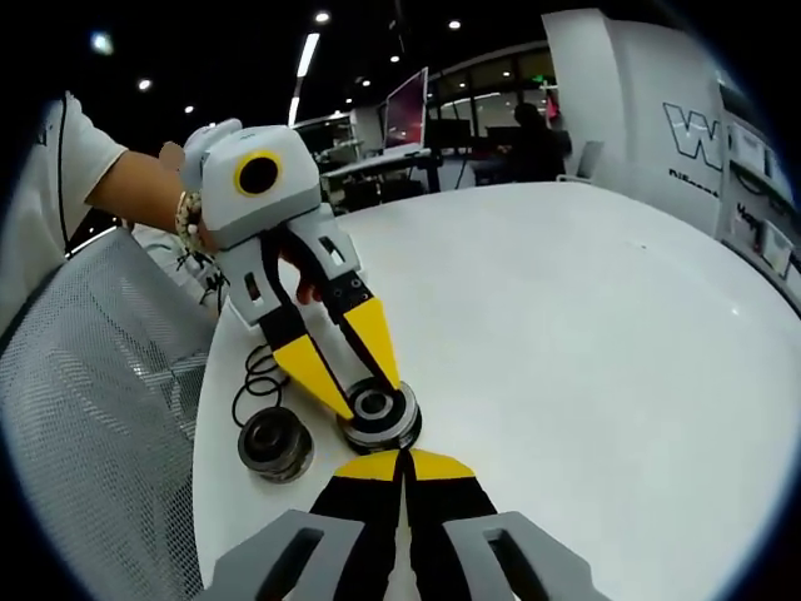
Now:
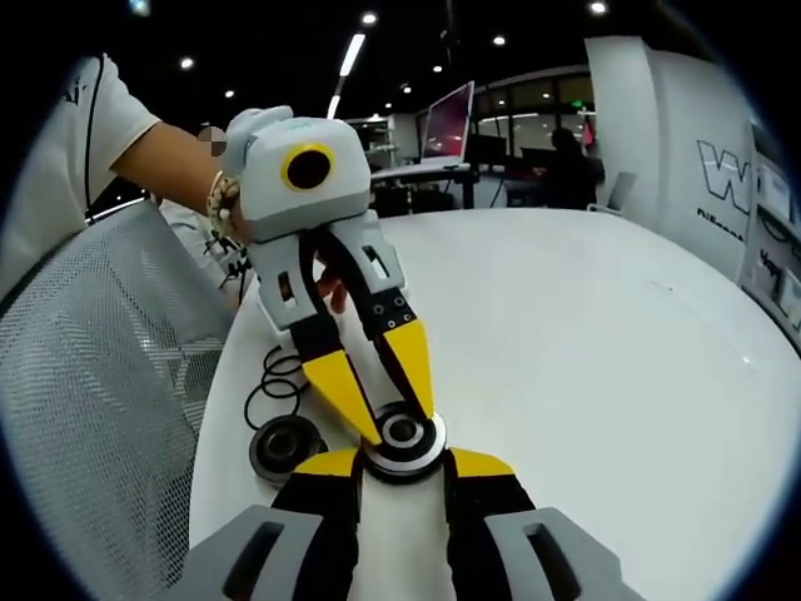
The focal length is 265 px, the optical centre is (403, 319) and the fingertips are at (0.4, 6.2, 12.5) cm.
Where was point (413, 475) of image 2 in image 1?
[386, 444]
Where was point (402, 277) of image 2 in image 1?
[357, 260]
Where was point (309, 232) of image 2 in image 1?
[268, 232]
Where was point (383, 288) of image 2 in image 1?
[340, 273]
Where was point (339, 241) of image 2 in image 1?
[297, 236]
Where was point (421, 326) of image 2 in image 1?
[379, 303]
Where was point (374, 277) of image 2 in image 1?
[331, 264]
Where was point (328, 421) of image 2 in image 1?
[308, 408]
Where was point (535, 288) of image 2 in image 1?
[502, 260]
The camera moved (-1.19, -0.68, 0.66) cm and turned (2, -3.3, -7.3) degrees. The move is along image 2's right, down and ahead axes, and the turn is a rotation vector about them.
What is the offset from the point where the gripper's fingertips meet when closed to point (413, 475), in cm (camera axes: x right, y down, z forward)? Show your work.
Match in image 1: (386, 444)
Lens distortion: too large to triangulate
Depth ~ 10.9 cm
Right of the camera ~ 0.5 cm
Down from the camera ~ 7.3 cm
From the fingertips = (right, down, depth) - fingertips = (0.5, 7.3, 10.9) - (0.4, 6.2, 12.5) = (0.1, 1.1, -1.6) cm
Between the fingers? maybe
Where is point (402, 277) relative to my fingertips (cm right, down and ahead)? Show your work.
Match in image 1: (357, 260)
Lens distortion: small
Without the rotation = (357, 260) rotated by (-2, 3.3, 7.3) degrees = (380, 266)
Disparity in x = 380 - 402 = -22 px
Pixels from centre = 380 - 403 = -23 px
Depth = (focal length * move right - pixels from centre * move ahead) / disparity = (265 * (-1.19) - (-23) * 0.66) / (-22) = (-315.35 - (-15.18)) / (-22) = -300.17 / (-22) = 13.6 cm
Right of the camera = (x - centre x) * depth / focal length = (402 - 403) * 13.6 / 265 = -0.1 cm
Down from the camera = (y - centre y) * depth / focal length = (277 - 319) * 13.6 / 265 = -2.2 cm
From the fingertips = (right, down, depth) - fingertips = (-0.1, -2.2, 13.6) - (0.4, 6.2, 12.5) = (-0.5, -8.4, 1.1) cm
Between the fingers? no
